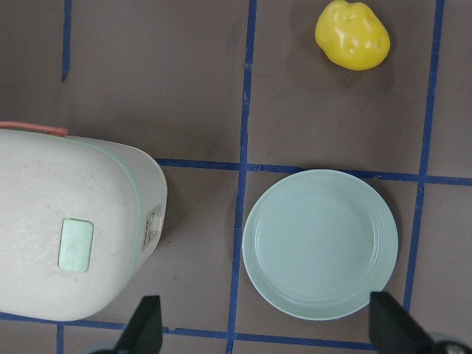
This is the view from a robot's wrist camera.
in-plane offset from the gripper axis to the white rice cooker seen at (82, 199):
Left: 14.1 cm; up: 2.8 cm
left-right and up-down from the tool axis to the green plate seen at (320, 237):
Right: 9.8 cm; down: 5.1 cm
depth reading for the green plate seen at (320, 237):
45.9 cm
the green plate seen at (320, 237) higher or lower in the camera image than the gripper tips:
Higher
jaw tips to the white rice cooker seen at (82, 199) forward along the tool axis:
12.7 cm
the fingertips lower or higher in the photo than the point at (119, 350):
Higher
